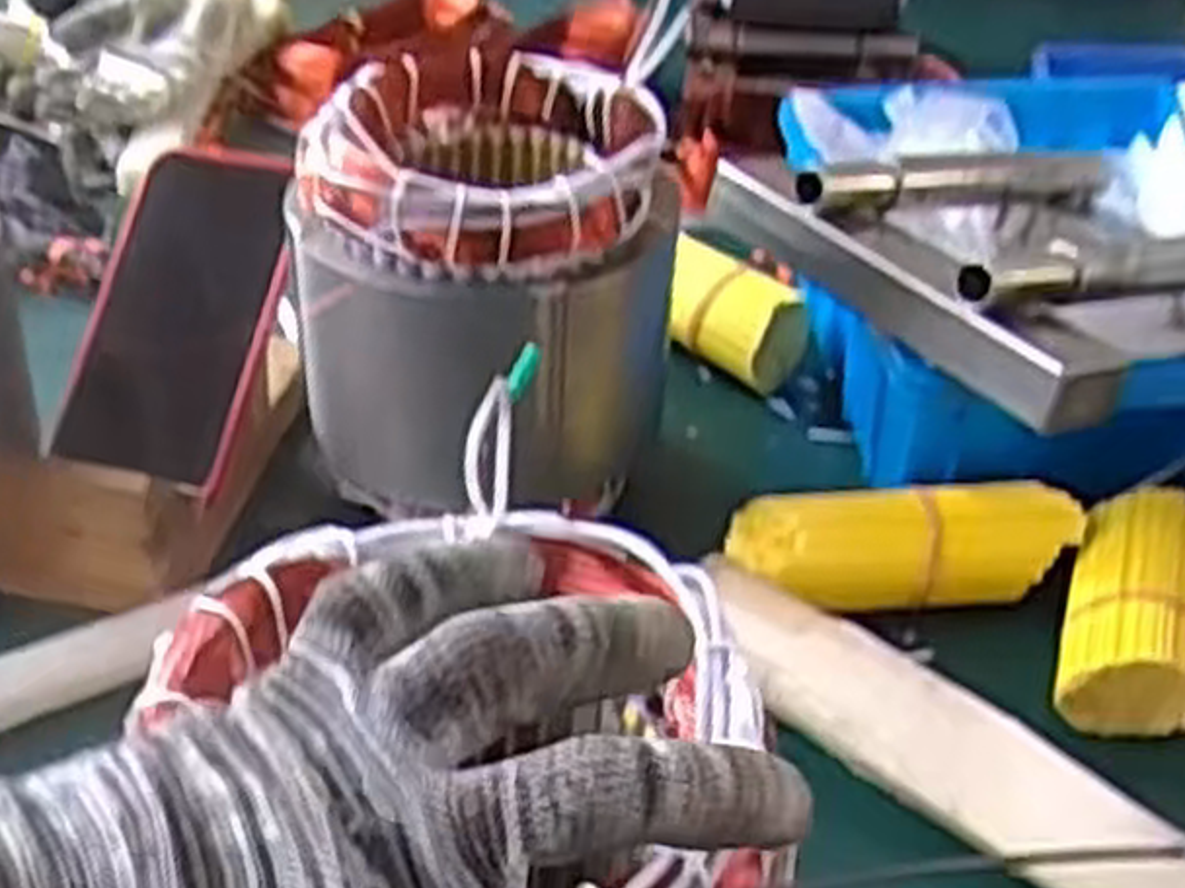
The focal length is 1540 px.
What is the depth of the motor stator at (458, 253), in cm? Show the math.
Edges: (455, 46), (455, 512)
True span ≈ 19.4 cm
Apparent span = 512 − 46 = 466 px
Distance from the camera = focal length × true span / apparent span = 1540 × 19.4 / 466 = 64.1 cm
